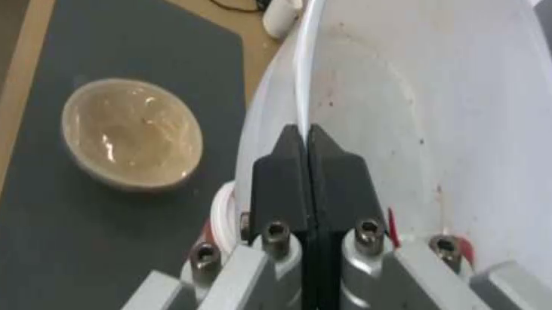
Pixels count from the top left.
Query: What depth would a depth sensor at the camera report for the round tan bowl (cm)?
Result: About 62.4 centimetres
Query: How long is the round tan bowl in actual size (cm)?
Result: About 21.3 centimetres
